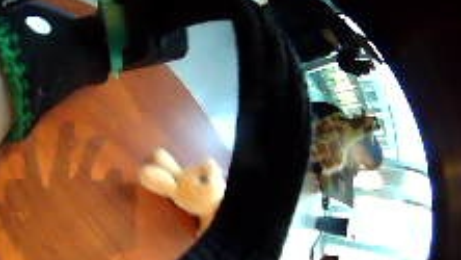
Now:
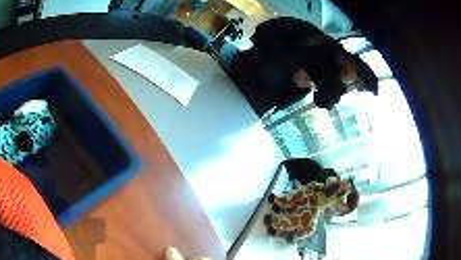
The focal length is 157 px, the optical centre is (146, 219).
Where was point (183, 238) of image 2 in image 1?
[175, 139]
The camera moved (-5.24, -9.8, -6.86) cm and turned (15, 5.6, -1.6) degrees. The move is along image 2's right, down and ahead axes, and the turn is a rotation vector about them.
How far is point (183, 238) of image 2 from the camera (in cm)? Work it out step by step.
Match in image 1: (175, 139)
Lens distortion: too large to triangulate
Depth by eye ≈ 31.8 cm
